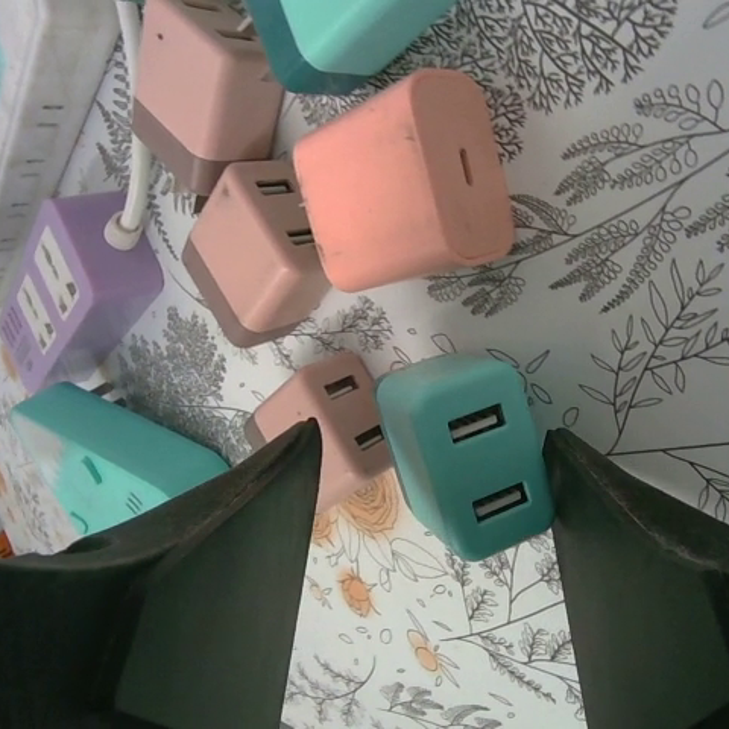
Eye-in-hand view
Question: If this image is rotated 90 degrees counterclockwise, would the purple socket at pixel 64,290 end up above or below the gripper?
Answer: Below.

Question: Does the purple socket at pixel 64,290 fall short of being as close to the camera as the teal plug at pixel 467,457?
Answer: Yes.

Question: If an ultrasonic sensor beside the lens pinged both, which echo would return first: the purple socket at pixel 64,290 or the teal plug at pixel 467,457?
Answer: The teal plug.

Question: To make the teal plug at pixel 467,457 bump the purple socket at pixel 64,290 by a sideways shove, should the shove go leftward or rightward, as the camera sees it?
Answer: Leftward.

